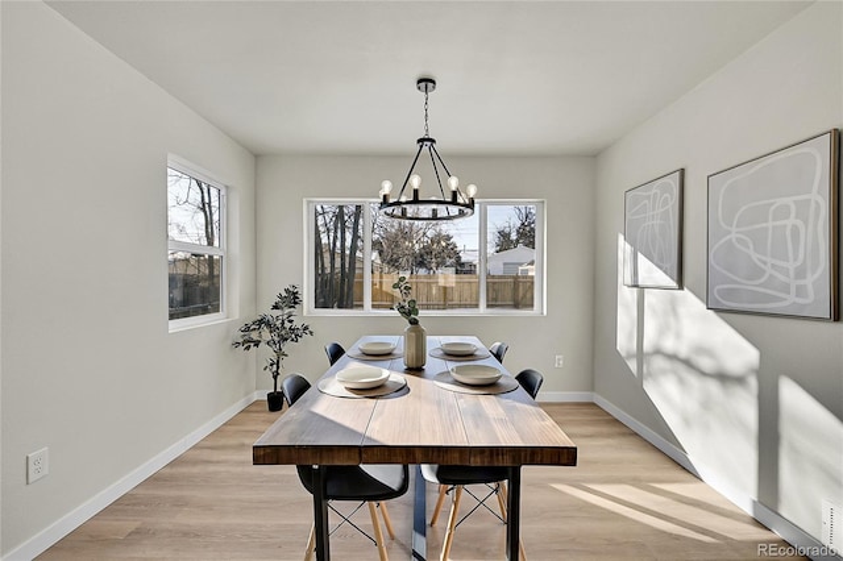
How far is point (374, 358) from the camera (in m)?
2.646
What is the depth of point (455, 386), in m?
1.992
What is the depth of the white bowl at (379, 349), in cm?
269.9
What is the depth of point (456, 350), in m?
2.658
